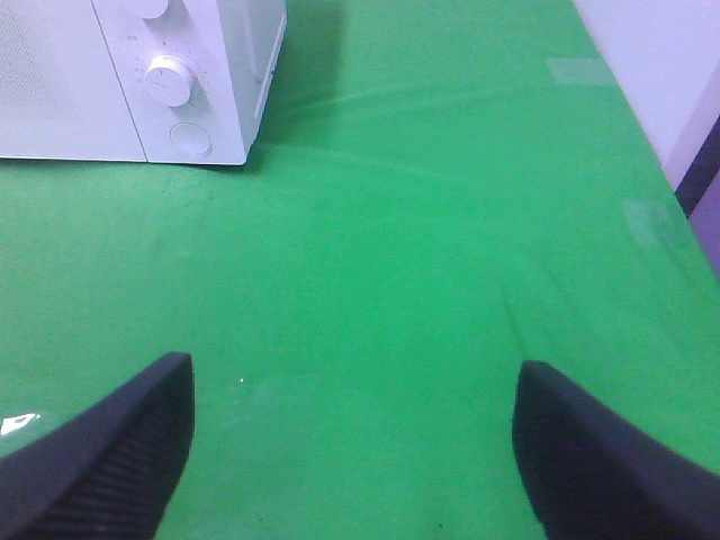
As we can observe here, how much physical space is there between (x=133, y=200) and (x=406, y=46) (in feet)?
1.264

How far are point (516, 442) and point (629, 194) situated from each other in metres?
0.471

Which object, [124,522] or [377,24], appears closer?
[124,522]

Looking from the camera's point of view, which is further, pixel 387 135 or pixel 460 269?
pixel 387 135

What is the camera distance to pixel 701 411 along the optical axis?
1.252 feet

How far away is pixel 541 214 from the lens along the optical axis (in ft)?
1.670

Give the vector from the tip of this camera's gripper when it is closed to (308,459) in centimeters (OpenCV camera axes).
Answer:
(-3.3, 10.2, 24.0)

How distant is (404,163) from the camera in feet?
1.823

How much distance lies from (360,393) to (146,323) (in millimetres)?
172

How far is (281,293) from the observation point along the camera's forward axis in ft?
1.469

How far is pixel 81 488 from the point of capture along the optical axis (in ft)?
0.228

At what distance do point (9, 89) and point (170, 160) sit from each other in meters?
0.138

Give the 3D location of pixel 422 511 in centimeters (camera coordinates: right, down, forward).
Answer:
(3.7, 15.7, 34.0)

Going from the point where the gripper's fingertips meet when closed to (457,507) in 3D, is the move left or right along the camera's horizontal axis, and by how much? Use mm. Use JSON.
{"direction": "right", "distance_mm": 58}

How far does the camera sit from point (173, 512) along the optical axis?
13.41 inches

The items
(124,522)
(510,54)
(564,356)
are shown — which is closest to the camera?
(124,522)

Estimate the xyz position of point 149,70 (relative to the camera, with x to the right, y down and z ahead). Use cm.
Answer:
(-16.4, -14.0, 44.1)

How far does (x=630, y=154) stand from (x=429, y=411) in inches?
13.90

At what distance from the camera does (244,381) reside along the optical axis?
39.6cm

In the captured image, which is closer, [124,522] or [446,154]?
[124,522]

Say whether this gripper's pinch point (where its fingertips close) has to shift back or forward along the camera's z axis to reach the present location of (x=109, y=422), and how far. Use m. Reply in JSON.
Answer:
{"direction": "back", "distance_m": 0.035}

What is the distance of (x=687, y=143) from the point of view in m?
0.544

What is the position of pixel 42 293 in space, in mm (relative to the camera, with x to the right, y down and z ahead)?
(-250, 34, 447)

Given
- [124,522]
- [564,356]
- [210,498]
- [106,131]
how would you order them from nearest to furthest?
[124,522] < [210,498] < [564,356] < [106,131]

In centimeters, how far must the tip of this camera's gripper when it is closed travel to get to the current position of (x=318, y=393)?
28.0

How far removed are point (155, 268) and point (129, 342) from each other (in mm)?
71

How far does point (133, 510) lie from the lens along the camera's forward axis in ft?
0.289
